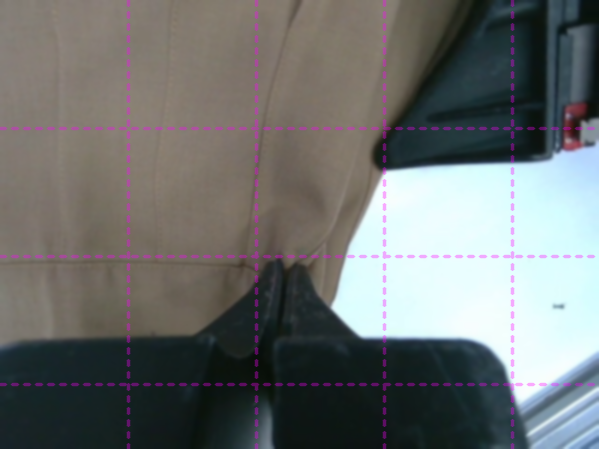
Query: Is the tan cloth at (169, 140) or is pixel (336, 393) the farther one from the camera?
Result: tan cloth at (169, 140)
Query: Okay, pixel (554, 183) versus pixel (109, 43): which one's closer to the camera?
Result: pixel (109, 43)
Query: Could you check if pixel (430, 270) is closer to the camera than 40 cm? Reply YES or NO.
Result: YES.
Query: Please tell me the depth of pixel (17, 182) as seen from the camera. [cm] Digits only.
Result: 15.5
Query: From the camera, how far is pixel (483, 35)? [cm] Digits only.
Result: 15.3
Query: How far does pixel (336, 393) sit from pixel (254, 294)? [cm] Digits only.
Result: 7.7
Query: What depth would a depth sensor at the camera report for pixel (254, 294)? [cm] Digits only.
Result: 10.6
